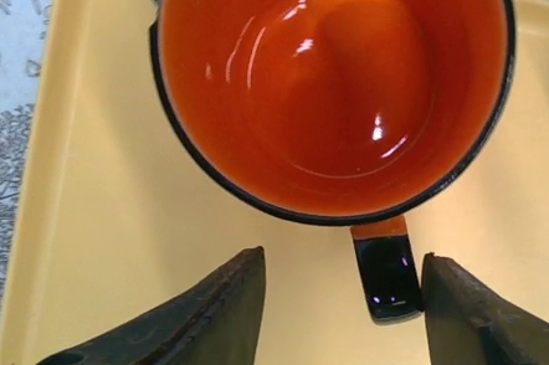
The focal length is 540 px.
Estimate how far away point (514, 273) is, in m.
0.215
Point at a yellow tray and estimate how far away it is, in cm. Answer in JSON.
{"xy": [129, 226], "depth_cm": 21.4}
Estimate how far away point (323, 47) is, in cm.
16.3
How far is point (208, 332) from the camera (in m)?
0.090
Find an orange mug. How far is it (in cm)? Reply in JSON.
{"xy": [334, 37], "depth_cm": 16.1}
